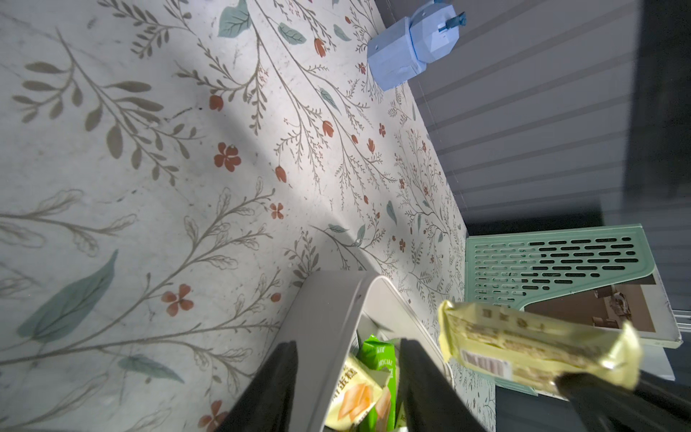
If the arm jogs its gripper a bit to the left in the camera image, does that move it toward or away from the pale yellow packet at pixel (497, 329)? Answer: away from
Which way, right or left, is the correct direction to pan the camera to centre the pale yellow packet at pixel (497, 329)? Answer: right
